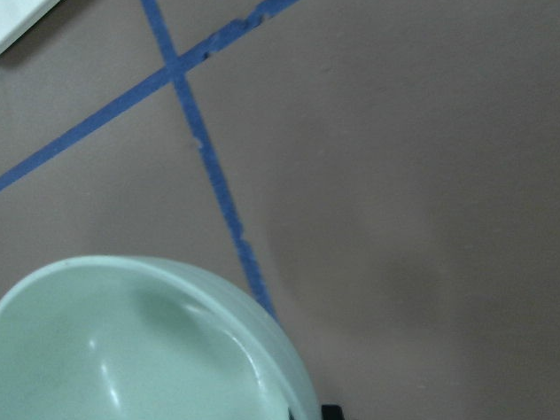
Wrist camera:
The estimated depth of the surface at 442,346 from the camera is 18.8 centimeters.
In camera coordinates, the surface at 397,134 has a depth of 18.5 centimeters.
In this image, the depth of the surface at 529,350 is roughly 17.3 centimeters.
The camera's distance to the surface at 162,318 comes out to 18.4 centimeters.
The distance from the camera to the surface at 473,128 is 17.2 centimeters.
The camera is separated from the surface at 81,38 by 25.8 centimeters.
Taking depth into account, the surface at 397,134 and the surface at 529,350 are 10.8 centimeters apart.
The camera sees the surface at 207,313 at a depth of 18.2 centimeters.
